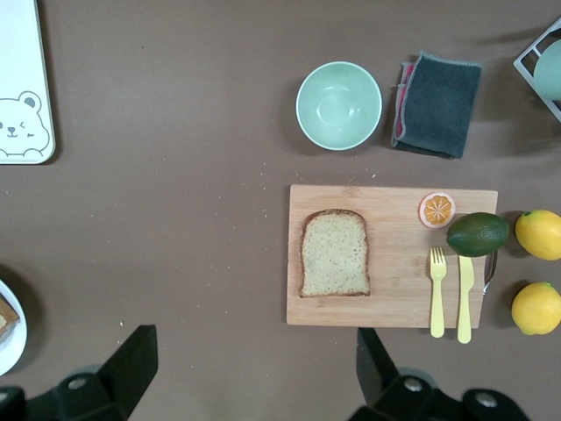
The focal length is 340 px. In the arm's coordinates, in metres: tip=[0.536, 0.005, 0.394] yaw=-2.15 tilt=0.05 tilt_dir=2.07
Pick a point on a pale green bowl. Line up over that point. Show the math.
Pale green bowl: at (339, 96)
Spot straight below the gripper: (279, 210)
Gap right in the image ≈ 0.093 m
Gap up in the image ≈ 0.173 m
Image right, in the arm's axes = (cos(yaw), sin(yaw)) = (cos(-2.15), sin(-2.15)) = (-0.547, -0.837)
Image up, in the arm's axes = (-sin(yaw), cos(yaw)) = (0.837, -0.547)
Move = gap right * image right + gap up * image up = 0.093 * (-0.547, -0.837) + 0.173 * (0.837, -0.547) = (0.094, -0.172) m
New position = tip + move = (0.536, 0.005) + (0.094, -0.172) = (0.630, -0.167) m
Length of the move = sqrt(0.094^2 + (-0.172)^2) = 0.196 m
Lined up before the move (within 0.02 m)? 0.196 >= 0.02, so no
